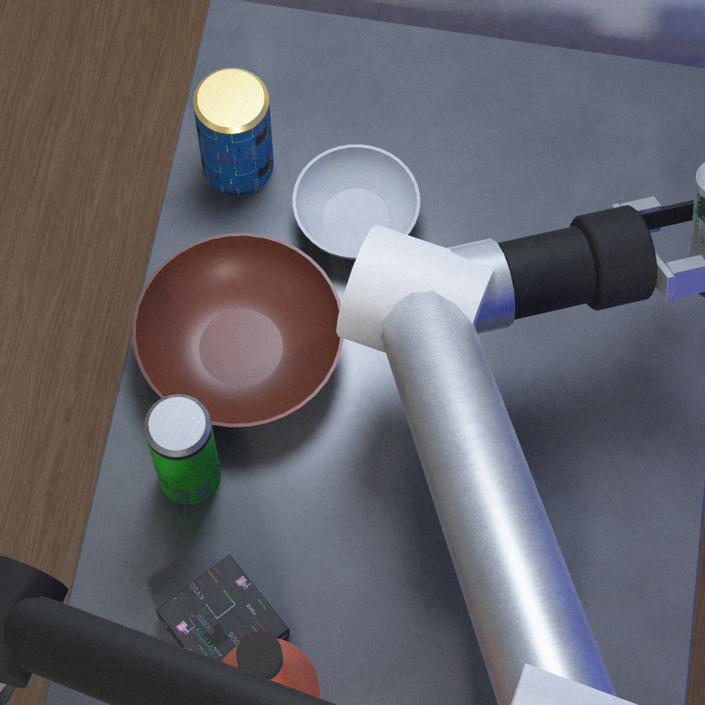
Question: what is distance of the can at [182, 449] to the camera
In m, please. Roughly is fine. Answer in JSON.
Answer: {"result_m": 1.3}

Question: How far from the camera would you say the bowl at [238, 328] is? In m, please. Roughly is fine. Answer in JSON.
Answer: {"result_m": 1.5}

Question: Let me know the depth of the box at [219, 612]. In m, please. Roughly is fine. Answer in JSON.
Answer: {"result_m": 1.4}

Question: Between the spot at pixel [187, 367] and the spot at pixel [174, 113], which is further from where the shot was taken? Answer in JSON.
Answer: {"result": "spot at pixel [174, 113]"}

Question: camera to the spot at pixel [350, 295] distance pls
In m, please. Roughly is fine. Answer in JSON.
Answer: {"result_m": 1.3}

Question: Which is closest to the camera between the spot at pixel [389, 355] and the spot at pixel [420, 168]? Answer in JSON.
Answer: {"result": "spot at pixel [389, 355]"}

